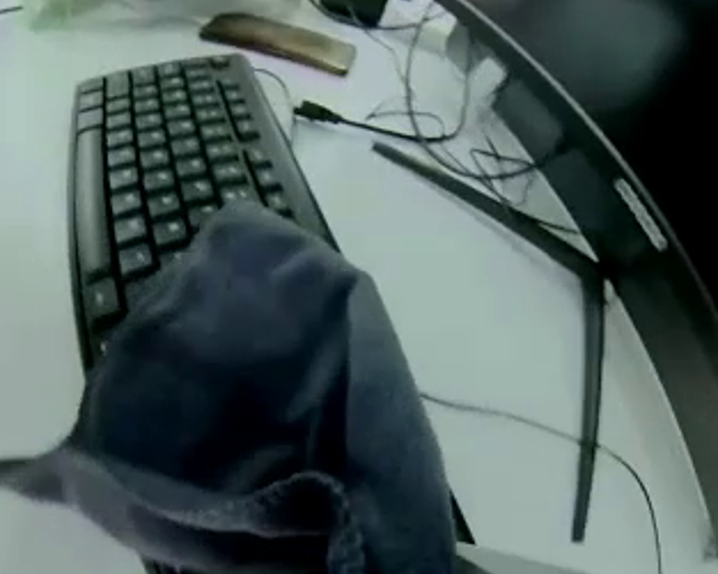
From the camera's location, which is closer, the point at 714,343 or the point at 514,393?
the point at 714,343

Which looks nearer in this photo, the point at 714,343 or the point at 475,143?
the point at 714,343

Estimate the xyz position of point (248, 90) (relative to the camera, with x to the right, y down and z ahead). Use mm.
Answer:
(-82, -147, 249)

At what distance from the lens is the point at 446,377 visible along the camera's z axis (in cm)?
19.6

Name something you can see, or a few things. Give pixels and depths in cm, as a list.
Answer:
- keyboard (157,154): 19.5 cm

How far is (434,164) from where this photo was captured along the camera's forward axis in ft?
1.012

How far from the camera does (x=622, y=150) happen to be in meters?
0.171

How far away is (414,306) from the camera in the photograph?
217 millimetres

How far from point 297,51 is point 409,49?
0.611 ft

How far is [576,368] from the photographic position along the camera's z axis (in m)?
0.226

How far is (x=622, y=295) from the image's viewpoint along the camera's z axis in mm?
262

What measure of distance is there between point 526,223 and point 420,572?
26.9cm

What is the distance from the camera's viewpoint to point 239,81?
25.3 cm

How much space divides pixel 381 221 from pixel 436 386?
121mm

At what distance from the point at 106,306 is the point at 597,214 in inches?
14.00

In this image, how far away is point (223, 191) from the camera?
0.625 ft

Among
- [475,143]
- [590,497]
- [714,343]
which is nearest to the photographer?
[714,343]

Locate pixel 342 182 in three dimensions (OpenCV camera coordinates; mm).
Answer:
(-12, -77, 259)
